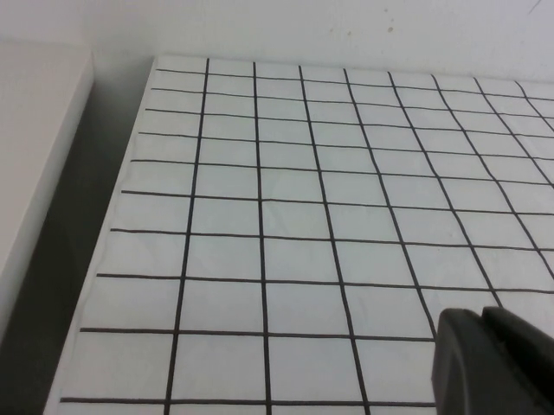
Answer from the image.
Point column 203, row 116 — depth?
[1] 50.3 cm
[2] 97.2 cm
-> 1
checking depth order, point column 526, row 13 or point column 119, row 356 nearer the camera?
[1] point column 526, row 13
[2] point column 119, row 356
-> 2
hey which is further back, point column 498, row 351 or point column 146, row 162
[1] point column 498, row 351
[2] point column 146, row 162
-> 2
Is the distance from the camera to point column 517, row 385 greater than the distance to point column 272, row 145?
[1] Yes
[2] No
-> 2
